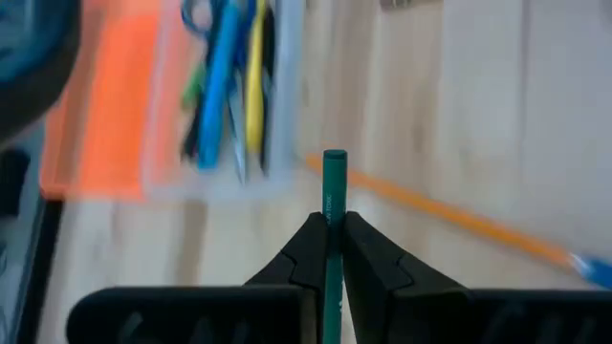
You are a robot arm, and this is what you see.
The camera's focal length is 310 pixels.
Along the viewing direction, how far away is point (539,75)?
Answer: About 7 inches.
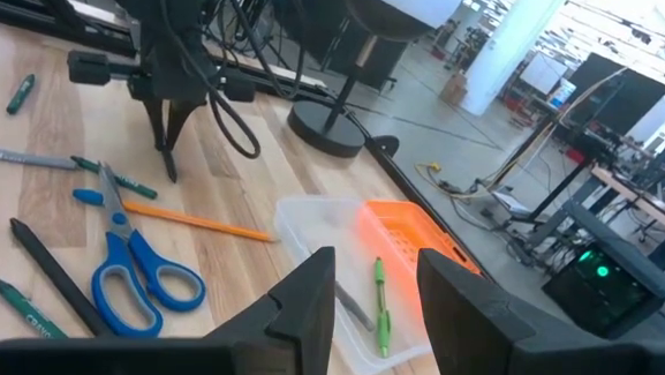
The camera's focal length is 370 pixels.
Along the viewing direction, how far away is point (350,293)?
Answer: About 16 inches.
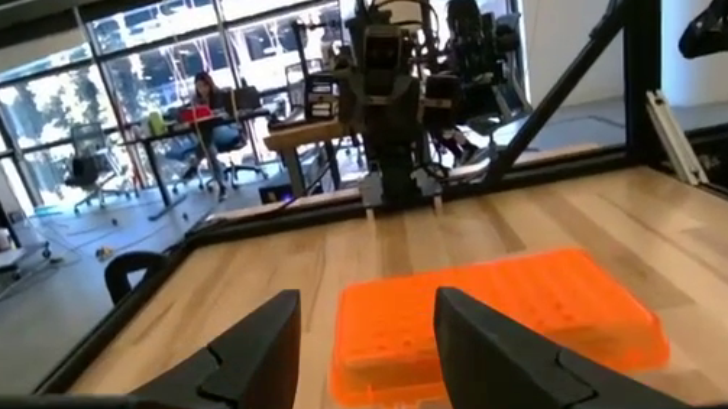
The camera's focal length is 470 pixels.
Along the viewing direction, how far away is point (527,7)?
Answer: About 151 inches.
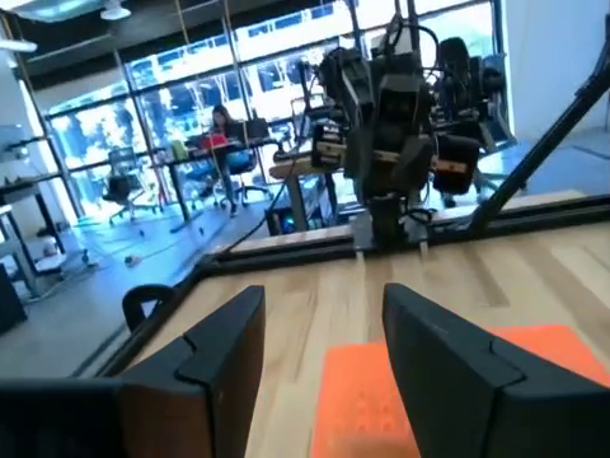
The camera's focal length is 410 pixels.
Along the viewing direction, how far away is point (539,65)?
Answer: About 142 inches.
